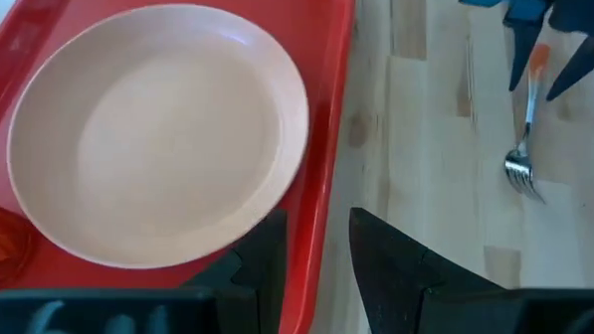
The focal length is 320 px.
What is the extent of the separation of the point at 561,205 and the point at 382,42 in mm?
237

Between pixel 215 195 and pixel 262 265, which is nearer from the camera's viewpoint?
pixel 262 265

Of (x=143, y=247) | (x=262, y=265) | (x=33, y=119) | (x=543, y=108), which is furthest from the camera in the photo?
(x=543, y=108)

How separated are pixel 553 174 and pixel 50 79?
480mm

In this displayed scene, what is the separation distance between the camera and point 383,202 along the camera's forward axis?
0.956 ft

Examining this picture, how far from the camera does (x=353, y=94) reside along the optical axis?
33.2cm

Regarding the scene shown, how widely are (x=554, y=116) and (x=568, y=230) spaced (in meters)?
0.118

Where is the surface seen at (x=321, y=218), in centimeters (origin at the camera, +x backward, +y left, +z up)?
(-26.5, -2.0, -4.2)

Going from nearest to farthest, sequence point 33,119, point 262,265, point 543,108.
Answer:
point 262,265, point 33,119, point 543,108

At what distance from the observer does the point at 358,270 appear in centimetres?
9.5

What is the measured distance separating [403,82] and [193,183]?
0.236 meters

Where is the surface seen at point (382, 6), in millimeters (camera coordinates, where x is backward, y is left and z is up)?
(-379, -101, 189)

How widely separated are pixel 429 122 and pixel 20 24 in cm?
43.8

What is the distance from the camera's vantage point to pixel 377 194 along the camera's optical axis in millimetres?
294

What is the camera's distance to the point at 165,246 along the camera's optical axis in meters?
0.251

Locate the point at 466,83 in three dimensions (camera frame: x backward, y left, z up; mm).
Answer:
(-342, -179, 88)

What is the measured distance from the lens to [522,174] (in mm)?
306

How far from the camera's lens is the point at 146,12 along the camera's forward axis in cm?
32.0

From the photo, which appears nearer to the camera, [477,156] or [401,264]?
[401,264]

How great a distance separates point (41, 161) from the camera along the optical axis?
270 millimetres

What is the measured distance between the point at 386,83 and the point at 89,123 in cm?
29.8

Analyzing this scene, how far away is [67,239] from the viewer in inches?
9.23

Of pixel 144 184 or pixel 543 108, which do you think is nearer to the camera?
pixel 144 184
